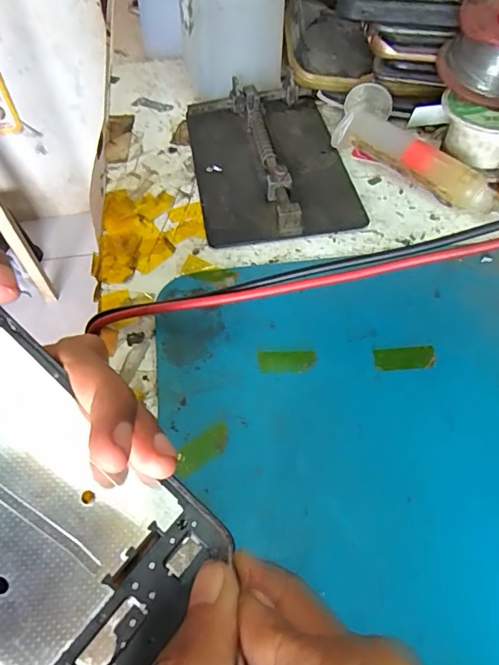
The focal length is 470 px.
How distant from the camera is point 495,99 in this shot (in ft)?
0.787

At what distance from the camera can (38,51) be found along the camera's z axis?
119.3cm

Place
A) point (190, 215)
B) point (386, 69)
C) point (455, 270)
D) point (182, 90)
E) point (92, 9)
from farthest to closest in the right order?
point (92, 9) → point (182, 90) → point (386, 69) → point (190, 215) → point (455, 270)

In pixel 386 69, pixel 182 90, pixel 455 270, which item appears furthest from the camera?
pixel 182 90

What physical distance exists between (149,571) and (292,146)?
22.3 centimetres

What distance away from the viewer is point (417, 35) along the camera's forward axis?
0.255 m

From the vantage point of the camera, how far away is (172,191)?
24.9 centimetres

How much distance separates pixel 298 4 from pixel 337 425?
0.262 metres

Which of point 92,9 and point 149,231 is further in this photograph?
point 92,9

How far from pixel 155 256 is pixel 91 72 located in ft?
4.395

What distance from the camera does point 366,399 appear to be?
0.180m

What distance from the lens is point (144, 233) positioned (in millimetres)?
231

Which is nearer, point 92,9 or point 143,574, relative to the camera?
point 143,574

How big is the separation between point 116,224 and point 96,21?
1.247 m

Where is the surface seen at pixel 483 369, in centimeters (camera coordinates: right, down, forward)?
(8.9, 1.5, 18.5)

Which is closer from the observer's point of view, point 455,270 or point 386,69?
point 455,270

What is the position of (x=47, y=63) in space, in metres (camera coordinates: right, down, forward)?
(-0.543, -0.719, 1.222)

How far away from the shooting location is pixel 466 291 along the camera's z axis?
8.12 inches

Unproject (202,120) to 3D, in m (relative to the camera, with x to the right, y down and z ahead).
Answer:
(-0.029, -0.128, 0.282)

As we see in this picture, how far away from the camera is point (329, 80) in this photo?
0.919 feet

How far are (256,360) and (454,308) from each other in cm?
8.7

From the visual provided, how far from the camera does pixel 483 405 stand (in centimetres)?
17.7
